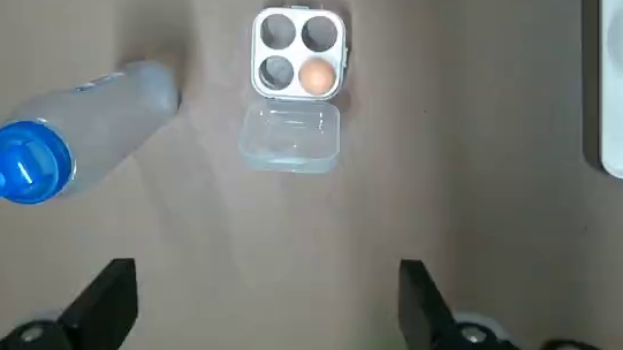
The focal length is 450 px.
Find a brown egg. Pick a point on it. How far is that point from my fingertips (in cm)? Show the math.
Where the fingertips would meet: at (270, 266), depth ≈ 15.6 cm
Brown egg: at (317, 74), depth ≈ 49.6 cm
Ahead = object depth - fingertip depth = 49.6 - 15.6 = 34.0 cm
Right of the fingertips ≈ 3.3 cm
Down from the fingertips ≈ -10.3 cm
Total distance = √(ahead² + right² + down²) = √(34.0² + 3.3² + (-10.3)²) = 35.7 cm
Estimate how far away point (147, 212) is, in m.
0.605
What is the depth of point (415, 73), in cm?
53.5
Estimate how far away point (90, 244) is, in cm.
62.3
